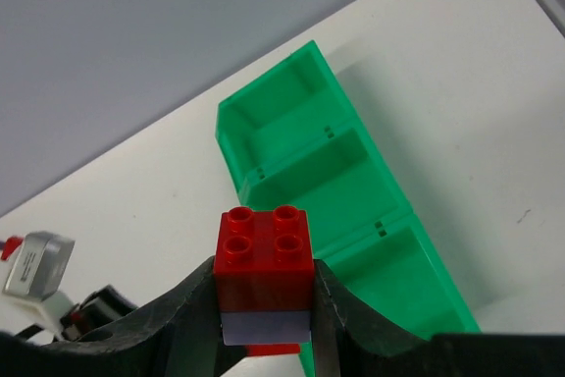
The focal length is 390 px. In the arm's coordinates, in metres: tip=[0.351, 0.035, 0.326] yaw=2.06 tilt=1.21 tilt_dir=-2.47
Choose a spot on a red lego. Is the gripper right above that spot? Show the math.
Red lego: at (265, 263)
Spot straight below the gripper: (266, 267)
Error right in the picture ~ 0.011 m
Error up in the picture ~ -0.003 m
Picture right, in the arm's axes = (cos(yaw), sin(yaw)) = (cos(2.06), sin(2.06)) = (-0.470, 0.883)
Picture up, in the arm's axes = (-sin(yaw), cos(yaw)) = (-0.883, -0.470)
Move = error right * picture right + error up * picture up = 0.011 * (-0.470, 0.883) + (-0.003) * (-0.883, -0.470) = (-0.003, 0.011) m
New position = tip + move = (0.351, 0.035) + (-0.003, 0.011) = (0.348, 0.046) m
Distance to move = sqrt((-0.003)**2 + 0.011**2) = 0.011 m
Lined up (within 0.02 m)? 0.011 < 0.02, so yes
